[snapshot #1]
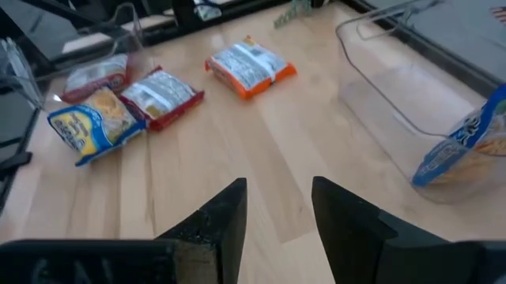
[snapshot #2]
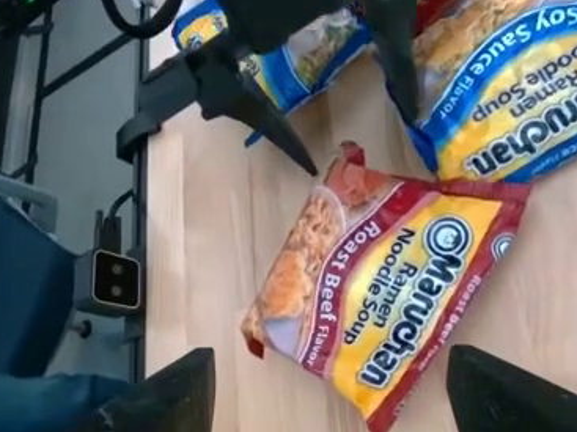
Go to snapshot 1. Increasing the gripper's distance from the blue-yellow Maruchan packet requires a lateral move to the right.
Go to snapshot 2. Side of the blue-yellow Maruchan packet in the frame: right.
